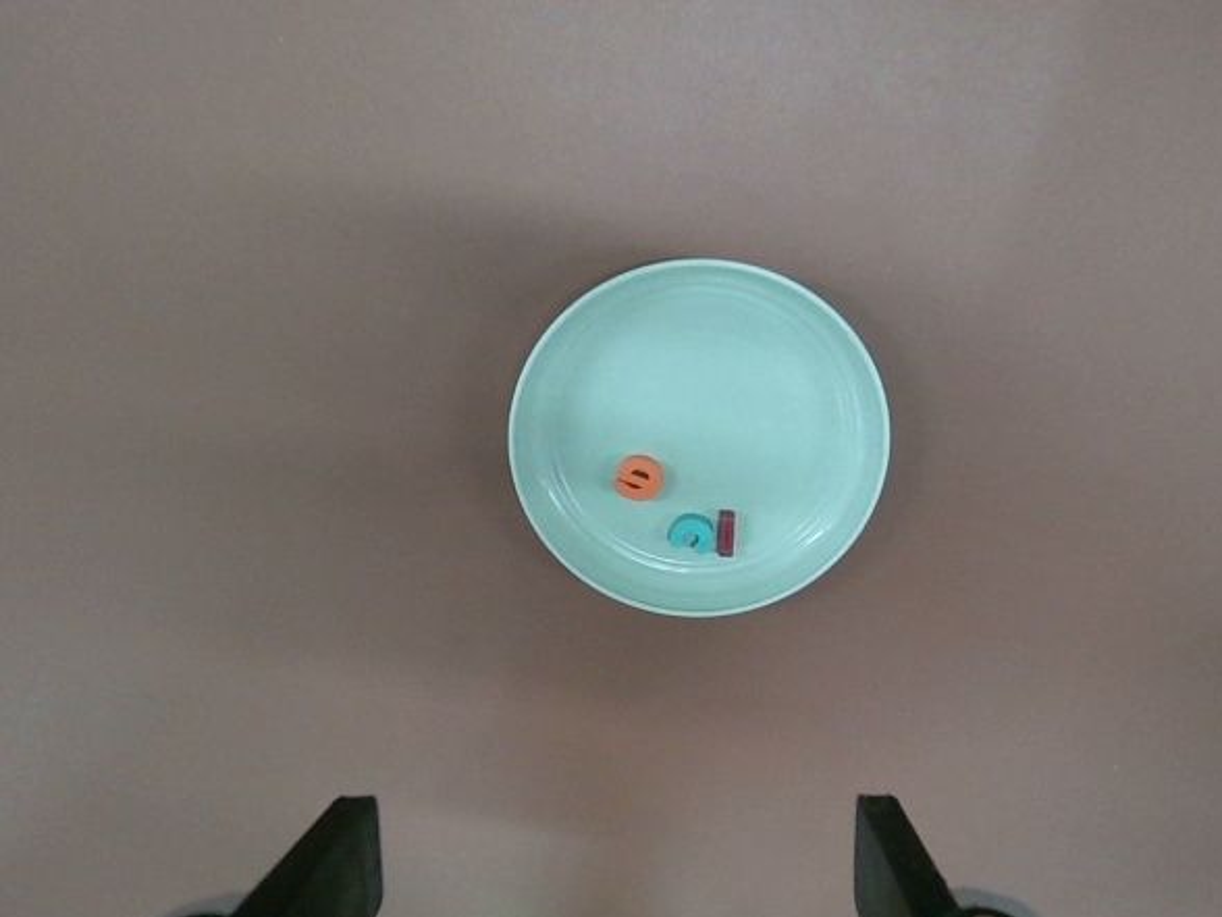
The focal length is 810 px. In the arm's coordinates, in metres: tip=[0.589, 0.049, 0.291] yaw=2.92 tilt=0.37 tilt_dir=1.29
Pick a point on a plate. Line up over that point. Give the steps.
Plate: at (713, 369)
Going straight down, the gripper lands at: (662, 381)
Offset right in the image ~ 0.027 m
Offset up in the image ~ 0.006 m
Image right, in the arm's axes = (cos(yaw), sin(yaw)) = (cos(2.92), sin(2.92)) = (-0.976, 0.220)
Image up, in the arm's axes = (-sin(yaw), cos(yaw)) = (-0.220, -0.976)
Move = offset right * image right + offset up * image up = 0.027 * (-0.976, 0.220) + 0.006 * (-0.220, -0.976) = (-0.028, 0.000) m
Target = tip + move = (0.589, 0.049) + (-0.028, 0.000) = (0.561, 0.049) m
Length of the move = sqrt((-0.028)**2 + 0.000**2) = 0.028 m
Already lined up (within 0.02 m)? 0.028 >= 0.02, so no
